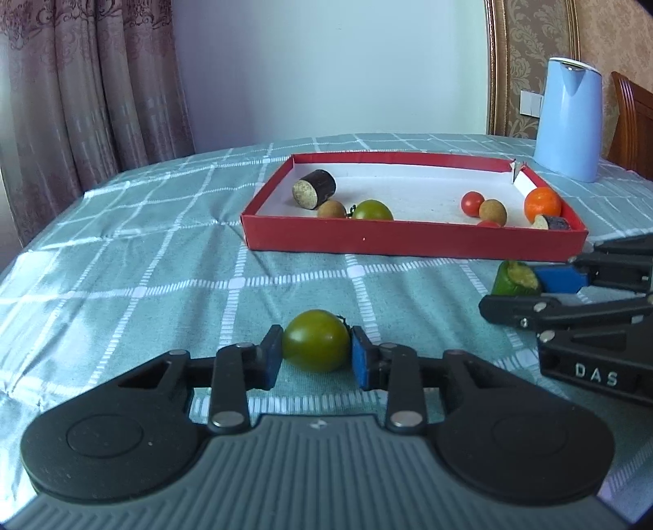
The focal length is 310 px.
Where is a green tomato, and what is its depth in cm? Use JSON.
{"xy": [316, 343], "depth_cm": 13.6}
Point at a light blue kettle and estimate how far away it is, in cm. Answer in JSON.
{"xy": [567, 144], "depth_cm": 39.0}
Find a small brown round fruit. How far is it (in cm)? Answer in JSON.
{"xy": [490, 210], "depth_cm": 25.5}
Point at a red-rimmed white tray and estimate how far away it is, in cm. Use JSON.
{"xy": [423, 188], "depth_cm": 34.9}
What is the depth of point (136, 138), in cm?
84.9
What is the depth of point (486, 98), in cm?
90.7
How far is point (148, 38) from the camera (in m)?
0.821
